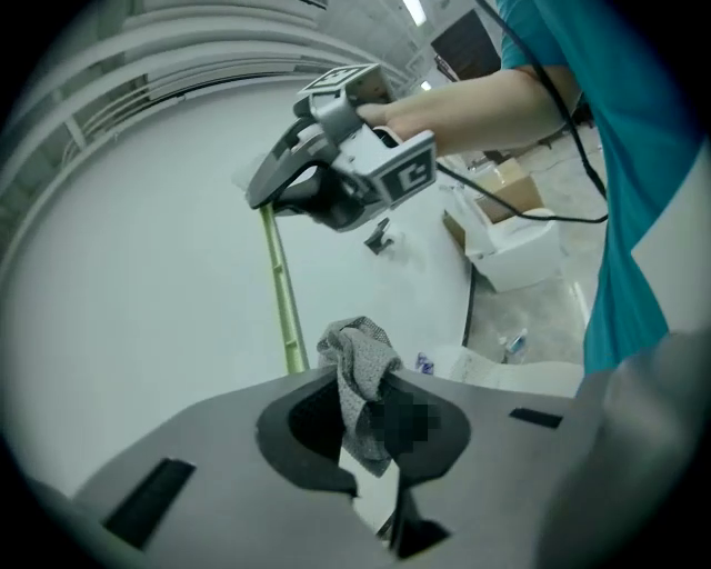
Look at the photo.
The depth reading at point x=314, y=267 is 66.7 cm.
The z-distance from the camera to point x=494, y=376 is 53.8 cm.
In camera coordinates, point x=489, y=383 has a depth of 53.0 cm.
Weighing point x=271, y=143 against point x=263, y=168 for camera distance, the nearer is point x=263, y=168.
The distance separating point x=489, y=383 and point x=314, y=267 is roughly 88.8 cm.
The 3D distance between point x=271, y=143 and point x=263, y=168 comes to 91.7 cm.
